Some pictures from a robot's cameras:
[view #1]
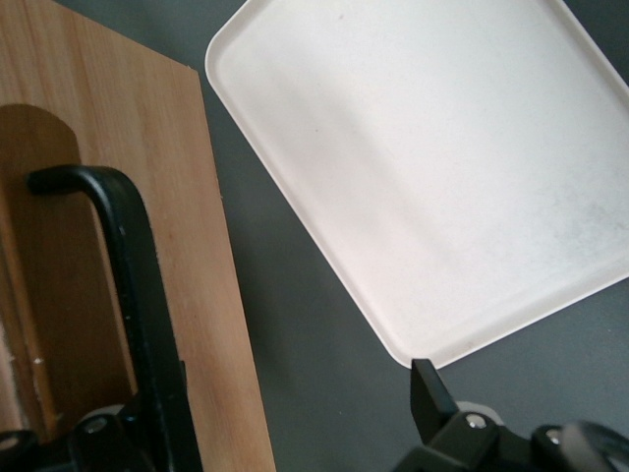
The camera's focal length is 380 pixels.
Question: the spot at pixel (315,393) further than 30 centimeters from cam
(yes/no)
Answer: yes

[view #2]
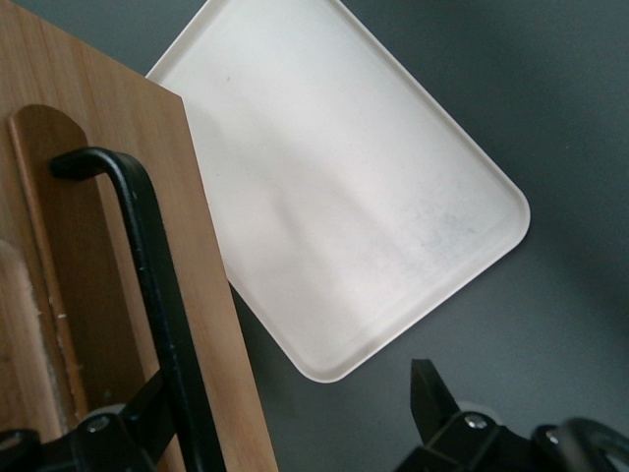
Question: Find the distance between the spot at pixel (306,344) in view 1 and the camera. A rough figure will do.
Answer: around 40 centimeters

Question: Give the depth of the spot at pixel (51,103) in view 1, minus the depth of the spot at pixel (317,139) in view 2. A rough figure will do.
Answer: -23 centimeters

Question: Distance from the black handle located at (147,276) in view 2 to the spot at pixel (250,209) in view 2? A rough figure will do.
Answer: around 28 centimeters

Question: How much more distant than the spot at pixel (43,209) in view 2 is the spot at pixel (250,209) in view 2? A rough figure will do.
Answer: around 27 centimeters

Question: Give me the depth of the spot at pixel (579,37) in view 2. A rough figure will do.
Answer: around 31 centimeters

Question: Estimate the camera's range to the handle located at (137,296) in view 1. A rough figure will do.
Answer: around 11 centimeters

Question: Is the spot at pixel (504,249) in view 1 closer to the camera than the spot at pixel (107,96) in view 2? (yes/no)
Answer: no

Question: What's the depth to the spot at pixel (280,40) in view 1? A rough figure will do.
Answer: around 36 centimeters

